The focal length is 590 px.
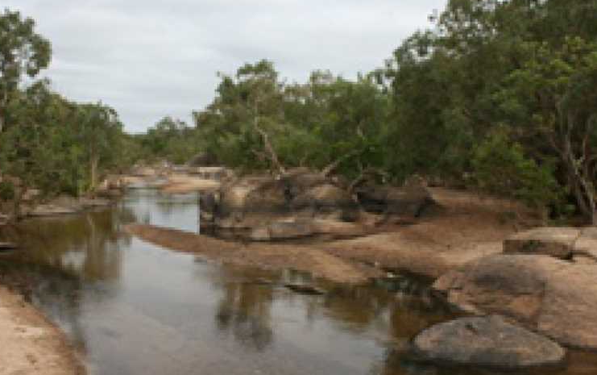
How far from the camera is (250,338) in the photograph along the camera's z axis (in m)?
21.3

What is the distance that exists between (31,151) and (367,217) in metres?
28.2

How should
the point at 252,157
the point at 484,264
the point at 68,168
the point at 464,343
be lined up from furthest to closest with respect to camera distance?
the point at 252,157
the point at 68,168
the point at 484,264
the point at 464,343

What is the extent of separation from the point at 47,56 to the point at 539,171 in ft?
101

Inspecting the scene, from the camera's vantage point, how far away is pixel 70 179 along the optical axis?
151ft

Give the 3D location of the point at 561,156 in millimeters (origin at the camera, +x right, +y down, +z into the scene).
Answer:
(14400, -1714, 32098)

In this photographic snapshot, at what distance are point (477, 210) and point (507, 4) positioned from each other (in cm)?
1733

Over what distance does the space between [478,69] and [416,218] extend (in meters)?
15.7

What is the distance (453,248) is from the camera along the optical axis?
37.2m

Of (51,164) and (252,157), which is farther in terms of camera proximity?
(252,157)

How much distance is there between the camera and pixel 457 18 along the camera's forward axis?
38168 millimetres

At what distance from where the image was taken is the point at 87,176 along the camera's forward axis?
3137 inches

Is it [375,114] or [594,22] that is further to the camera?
[375,114]

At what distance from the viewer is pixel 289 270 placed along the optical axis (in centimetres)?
3385

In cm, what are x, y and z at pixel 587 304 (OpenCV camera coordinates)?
(1023, 413, 2067)

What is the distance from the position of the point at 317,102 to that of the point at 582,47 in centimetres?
4516

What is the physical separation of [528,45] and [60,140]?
44488mm

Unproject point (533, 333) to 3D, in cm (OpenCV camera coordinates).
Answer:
(781, 484, 1938)

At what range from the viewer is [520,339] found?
18.6 meters

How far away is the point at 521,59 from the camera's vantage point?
33.1 metres

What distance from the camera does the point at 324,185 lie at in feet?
175

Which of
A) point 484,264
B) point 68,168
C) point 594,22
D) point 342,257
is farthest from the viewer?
point 68,168

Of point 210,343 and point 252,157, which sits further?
point 252,157
